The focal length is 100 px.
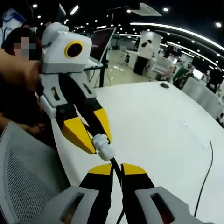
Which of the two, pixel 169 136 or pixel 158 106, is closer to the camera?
pixel 169 136

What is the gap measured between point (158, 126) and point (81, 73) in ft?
1.28

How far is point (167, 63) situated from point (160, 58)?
23.2 centimetres

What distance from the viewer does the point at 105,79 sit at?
2.66m

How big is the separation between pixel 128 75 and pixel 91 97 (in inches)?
129.14

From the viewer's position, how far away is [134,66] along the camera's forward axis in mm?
3560

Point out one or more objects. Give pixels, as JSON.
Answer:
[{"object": "black cable", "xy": [118, 170]}]

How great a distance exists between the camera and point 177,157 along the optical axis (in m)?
0.29

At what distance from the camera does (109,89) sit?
61.1 centimetres

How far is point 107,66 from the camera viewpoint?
2.146ft

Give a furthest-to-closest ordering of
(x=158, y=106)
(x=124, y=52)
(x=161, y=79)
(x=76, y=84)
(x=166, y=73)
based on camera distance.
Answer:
(x=124, y=52) > (x=161, y=79) > (x=166, y=73) > (x=158, y=106) > (x=76, y=84)

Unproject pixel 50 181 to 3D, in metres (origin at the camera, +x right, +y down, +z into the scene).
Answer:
(-0.171, 0.190, 0.181)

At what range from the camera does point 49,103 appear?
0.338ft

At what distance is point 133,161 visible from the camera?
27.5cm

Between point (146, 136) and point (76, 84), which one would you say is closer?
point (76, 84)

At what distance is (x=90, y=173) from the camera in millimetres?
74

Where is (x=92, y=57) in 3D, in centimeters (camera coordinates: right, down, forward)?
(-12.4, -35.8, 56.5)

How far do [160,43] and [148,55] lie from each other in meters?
2.76
